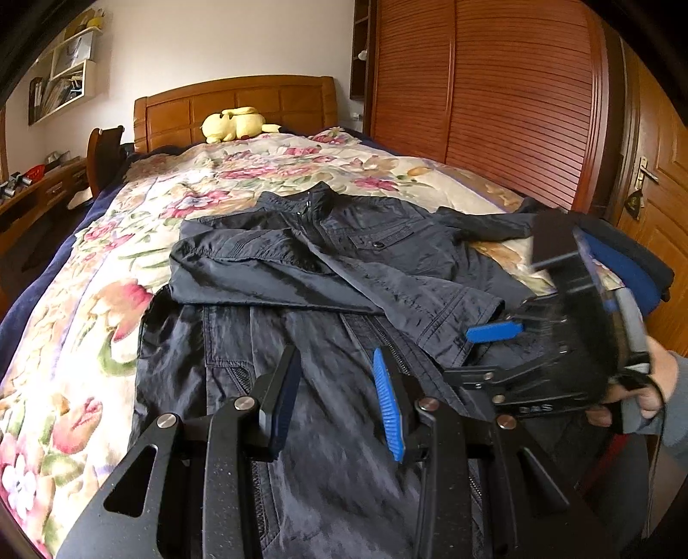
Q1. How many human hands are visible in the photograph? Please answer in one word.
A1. One

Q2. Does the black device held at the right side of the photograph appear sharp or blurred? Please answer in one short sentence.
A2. The device appears blurred.

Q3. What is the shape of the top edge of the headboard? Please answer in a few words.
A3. A gently curved arch

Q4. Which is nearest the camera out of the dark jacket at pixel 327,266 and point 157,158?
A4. the dark jacket at pixel 327,266

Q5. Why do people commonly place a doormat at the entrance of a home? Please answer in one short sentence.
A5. A doormat allows people to wipe dirt and moisture from their shoes before entering.

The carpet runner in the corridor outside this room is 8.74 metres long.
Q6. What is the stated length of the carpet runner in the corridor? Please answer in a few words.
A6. 8.74 metres

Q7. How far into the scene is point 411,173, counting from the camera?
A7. about 0.781m

